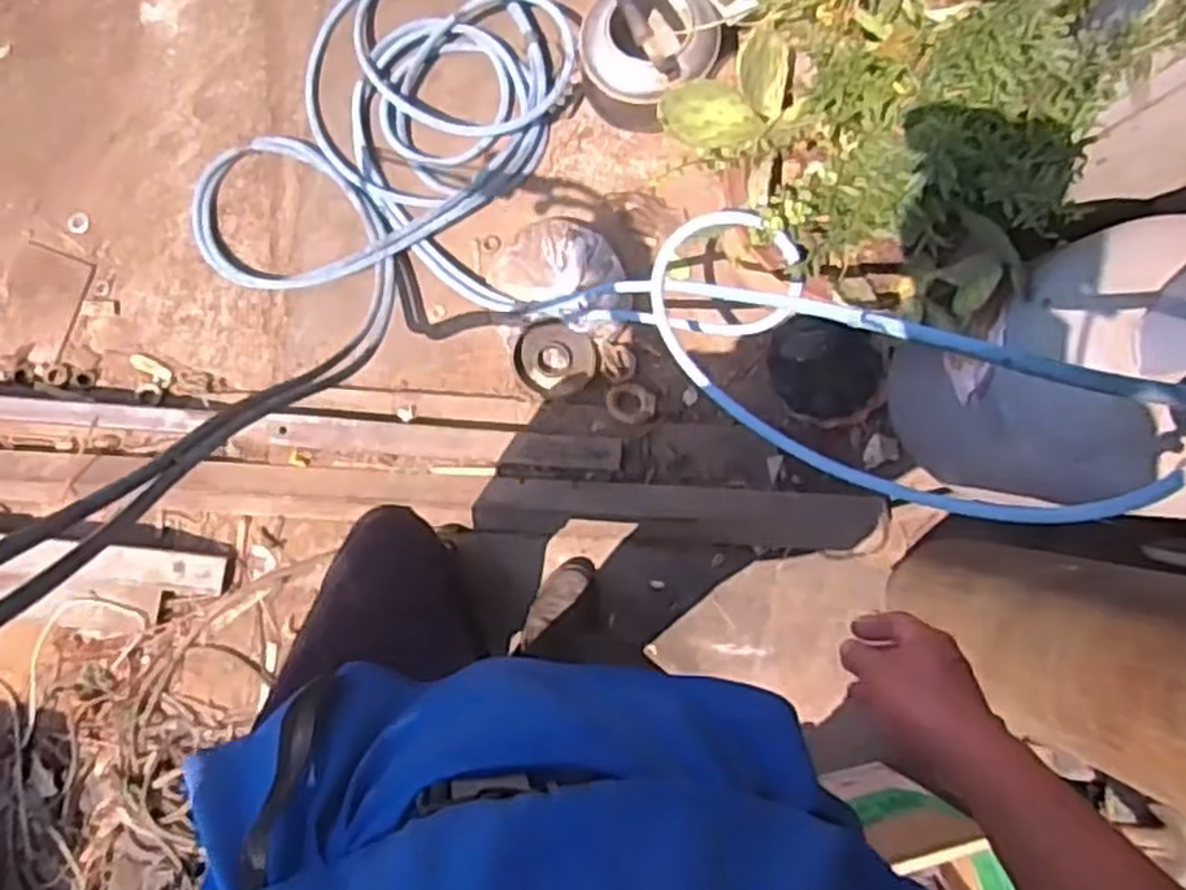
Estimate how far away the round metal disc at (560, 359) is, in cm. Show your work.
Edge pixels: (511, 359), (599, 359)
Real size ≈ 14.1 cm
Size in the image = 599 − 511 = 88 px
Focal length ≈ 840 px
Distance from the camera = focal length × real size / size in the image = 840 × 14.1 / 88 = 134.6 cm
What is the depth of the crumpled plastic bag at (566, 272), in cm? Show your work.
Edge pixels: (495, 262), (619, 326)
Real size ≈ 22.7 cm
Size in the image = √((619 − 495)² + (326 − 262)²) = 140 px
Distance from the camera = focal length × real size / size in the image = 840 × 22.7 / 140 = 136.2 cm
